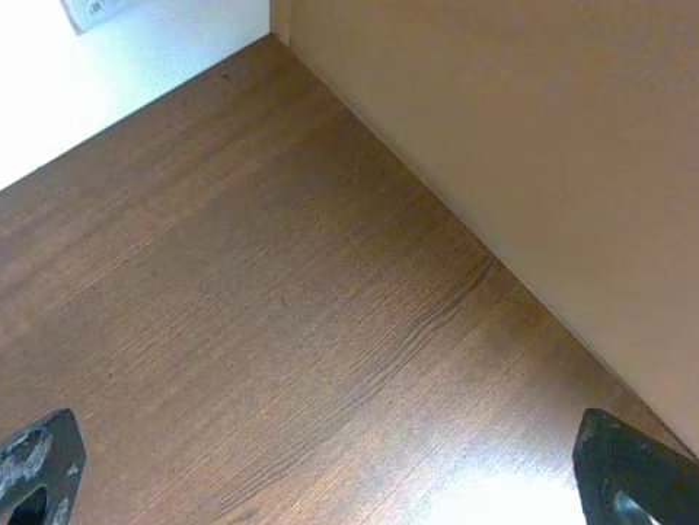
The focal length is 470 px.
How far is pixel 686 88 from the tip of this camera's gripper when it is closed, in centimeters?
34.3

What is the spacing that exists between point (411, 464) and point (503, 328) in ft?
0.582

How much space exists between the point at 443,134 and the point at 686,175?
0.736 feet

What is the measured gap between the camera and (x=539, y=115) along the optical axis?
1.326 feet

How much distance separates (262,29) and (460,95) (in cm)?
29.5

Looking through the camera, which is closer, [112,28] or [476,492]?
[112,28]

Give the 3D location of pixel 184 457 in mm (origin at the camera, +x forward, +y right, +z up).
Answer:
(433, -154, -181)

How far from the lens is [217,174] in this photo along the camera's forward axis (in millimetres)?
535

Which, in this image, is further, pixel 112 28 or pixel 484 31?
pixel 112 28

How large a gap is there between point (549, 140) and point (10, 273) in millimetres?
528

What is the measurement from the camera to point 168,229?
1.651ft

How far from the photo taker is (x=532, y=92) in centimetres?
39.5

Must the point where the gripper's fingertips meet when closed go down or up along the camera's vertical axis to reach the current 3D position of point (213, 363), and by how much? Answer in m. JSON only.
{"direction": "down", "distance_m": 0.066}

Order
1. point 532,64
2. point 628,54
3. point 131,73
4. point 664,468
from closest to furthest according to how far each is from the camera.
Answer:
point 664,468, point 628,54, point 532,64, point 131,73

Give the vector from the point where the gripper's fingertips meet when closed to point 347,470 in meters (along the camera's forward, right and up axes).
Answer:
(0.358, 0.001, -0.165)

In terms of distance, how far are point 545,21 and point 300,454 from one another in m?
0.421

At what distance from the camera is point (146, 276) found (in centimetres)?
48.2

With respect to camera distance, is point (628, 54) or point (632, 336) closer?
point (628, 54)

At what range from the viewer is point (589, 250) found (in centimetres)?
45.2

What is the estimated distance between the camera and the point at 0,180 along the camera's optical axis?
47.3 cm

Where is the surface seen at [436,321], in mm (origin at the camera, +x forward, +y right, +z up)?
(519, 94, -64)

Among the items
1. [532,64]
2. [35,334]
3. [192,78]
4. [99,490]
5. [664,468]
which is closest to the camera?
[664,468]

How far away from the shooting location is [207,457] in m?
0.436

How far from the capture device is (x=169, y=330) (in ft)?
1.536

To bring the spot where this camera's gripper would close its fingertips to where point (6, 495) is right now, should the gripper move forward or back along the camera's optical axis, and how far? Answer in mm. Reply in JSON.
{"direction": "back", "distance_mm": 28}

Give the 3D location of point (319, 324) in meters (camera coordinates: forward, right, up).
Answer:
(0.496, -0.032, -0.065)

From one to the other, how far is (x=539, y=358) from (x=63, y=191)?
549mm
